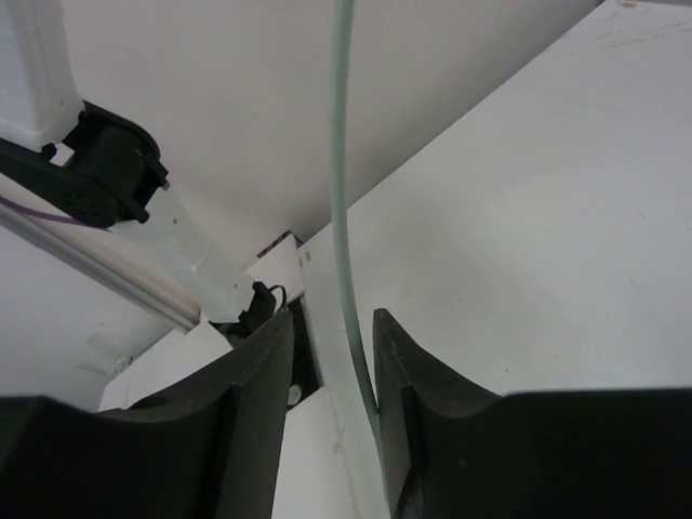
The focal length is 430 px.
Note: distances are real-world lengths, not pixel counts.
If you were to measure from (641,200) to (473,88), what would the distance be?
0.470 m

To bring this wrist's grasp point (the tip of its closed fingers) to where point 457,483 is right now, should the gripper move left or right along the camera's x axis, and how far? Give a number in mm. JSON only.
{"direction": "right", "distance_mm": 16}

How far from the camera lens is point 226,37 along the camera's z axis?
675mm

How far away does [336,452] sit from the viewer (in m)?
0.502

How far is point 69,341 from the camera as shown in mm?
979

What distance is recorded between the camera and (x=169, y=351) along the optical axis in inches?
36.18

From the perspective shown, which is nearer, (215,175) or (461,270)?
(461,270)

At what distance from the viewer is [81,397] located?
1.080 meters

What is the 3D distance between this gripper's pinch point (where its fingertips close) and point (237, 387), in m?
0.070

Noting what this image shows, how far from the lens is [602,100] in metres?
0.571

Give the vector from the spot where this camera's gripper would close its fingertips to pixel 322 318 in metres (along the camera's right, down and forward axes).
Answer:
(-0.034, 0.068, 0.519)

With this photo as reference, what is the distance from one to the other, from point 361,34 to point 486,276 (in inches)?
18.69

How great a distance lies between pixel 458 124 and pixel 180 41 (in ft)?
1.568

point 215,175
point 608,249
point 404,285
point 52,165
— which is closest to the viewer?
point 52,165

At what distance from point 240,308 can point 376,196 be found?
0.347 m

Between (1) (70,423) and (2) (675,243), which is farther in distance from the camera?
(2) (675,243)

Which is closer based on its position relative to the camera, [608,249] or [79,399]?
[608,249]

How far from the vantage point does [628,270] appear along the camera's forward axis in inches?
16.41

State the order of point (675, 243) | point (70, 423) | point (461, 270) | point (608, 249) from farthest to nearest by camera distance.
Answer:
point (461, 270) → point (608, 249) → point (675, 243) → point (70, 423)

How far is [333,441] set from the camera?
0.512 m

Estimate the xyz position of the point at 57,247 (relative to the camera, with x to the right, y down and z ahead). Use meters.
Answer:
(-0.516, -0.028, 0.752)

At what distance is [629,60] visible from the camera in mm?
584

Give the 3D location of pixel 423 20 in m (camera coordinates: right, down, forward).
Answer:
(0.130, -0.420, 0.734)

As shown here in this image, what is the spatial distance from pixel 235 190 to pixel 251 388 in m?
0.790

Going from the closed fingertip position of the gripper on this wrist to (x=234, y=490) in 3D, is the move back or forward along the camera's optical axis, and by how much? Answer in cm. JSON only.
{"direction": "back", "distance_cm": 7.9}

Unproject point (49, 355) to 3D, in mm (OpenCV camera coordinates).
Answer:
(-700, 217, 990)

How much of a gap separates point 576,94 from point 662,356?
0.415 meters
